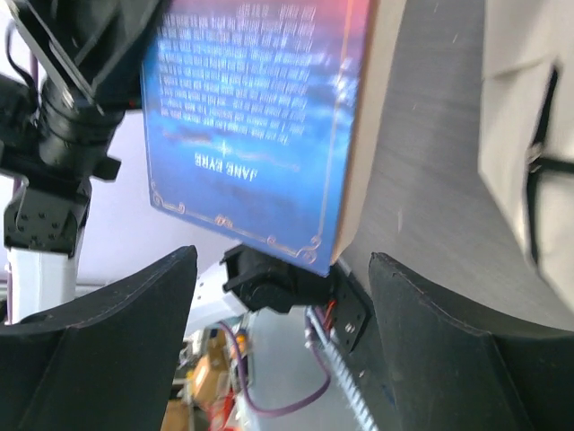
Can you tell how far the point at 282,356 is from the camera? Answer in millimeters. about 646 millimeters
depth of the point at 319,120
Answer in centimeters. about 16.1 centimeters
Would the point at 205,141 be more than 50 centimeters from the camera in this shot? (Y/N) N
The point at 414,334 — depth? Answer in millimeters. about 95 millimeters
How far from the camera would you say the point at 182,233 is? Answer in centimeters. about 74.8 centimeters
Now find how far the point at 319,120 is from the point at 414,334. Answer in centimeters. about 10.2 centimeters
